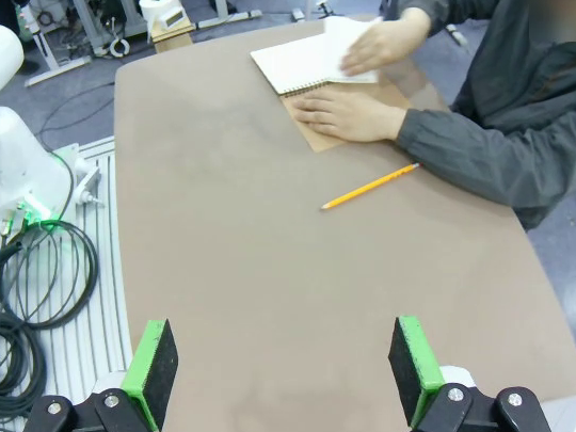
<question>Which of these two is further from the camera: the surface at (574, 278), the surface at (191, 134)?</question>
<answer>The surface at (574, 278) is deeper.</answer>
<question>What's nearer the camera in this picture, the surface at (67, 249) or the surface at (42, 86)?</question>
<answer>Looks like the surface at (67, 249).</answer>
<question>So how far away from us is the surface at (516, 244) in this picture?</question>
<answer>516 millimeters or so.</answer>
